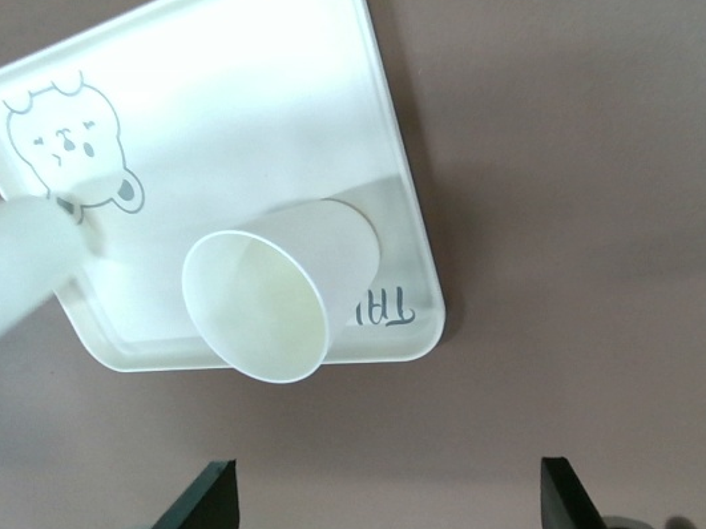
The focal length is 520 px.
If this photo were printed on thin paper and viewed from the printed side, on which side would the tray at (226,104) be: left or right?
Left.
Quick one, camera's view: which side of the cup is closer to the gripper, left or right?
Right.
